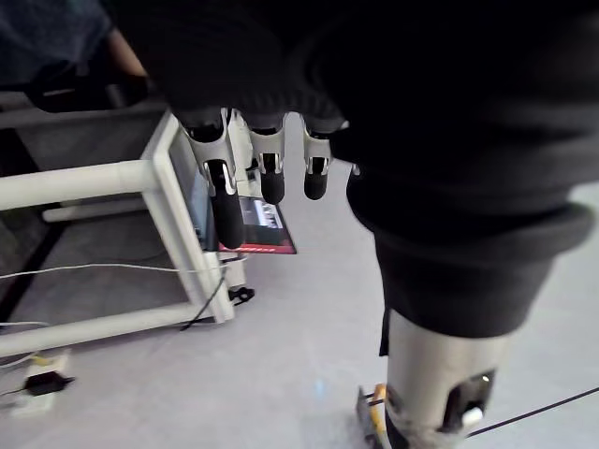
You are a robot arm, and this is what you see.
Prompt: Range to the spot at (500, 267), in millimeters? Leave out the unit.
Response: 76

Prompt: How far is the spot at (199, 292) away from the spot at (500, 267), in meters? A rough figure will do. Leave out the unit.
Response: 0.74

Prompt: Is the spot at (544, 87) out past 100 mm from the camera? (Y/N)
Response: N.

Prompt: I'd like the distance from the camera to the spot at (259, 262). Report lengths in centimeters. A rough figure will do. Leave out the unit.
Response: 99

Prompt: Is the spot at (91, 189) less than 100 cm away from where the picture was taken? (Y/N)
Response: Y.

